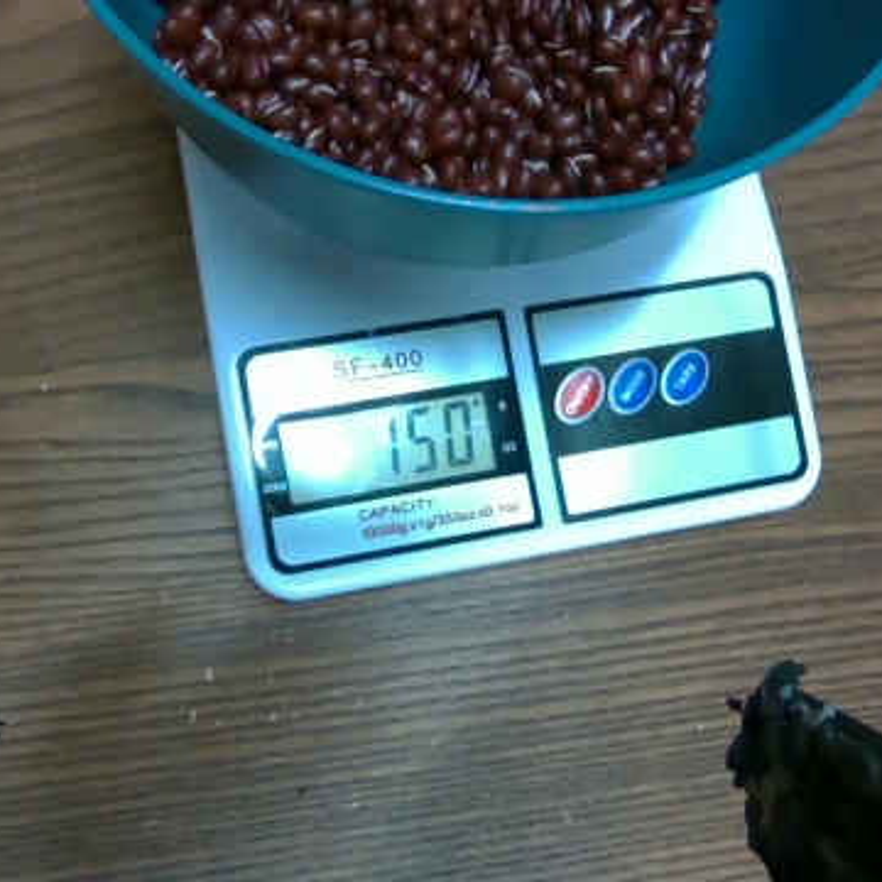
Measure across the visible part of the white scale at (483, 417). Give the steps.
Physical size ≈ 15.1 cm
Edges: (216, 373), (784, 279)
Apparent size = √((784 - 216)² + (373 - 279)²) = 576 px
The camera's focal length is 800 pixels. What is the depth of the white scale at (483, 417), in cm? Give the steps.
Depth = focal length · physical size / apparent size = 800 · 15.1 / 576 = 21.0 cm
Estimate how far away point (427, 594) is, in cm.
21.0
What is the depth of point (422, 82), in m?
0.178
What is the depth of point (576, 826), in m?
0.201
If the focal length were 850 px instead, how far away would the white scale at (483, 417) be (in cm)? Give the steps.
Depth = focal length · physical size / apparent size = 850 · 15.1 / 576 = 22.3 cm
